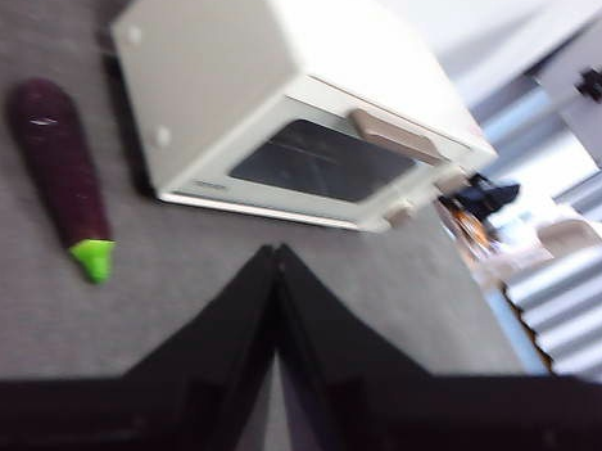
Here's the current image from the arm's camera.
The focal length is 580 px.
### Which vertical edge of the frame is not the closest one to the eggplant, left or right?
Right

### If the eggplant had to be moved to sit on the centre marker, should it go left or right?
Right

